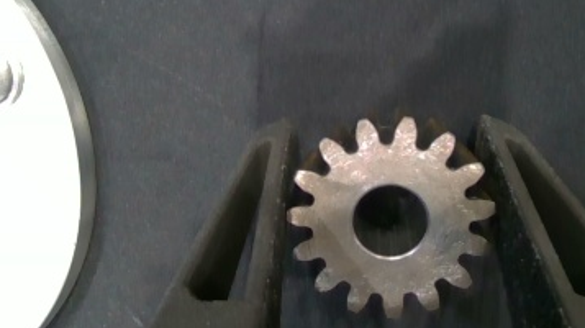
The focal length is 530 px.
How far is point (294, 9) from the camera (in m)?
0.125
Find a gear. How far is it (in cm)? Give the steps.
Location: (397, 171)
Endpoints: (377, 293), (407, 119)
Size in pixels = √((407 − 377)² + (293 − 119)²) = 177 px
True size ≈ 3.7 cm
Depth = focal length × true size ÷ size in pixels = 530 × 3.7 ÷ 177 = 11.1 cm
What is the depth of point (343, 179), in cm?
11.0
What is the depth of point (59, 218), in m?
0.135
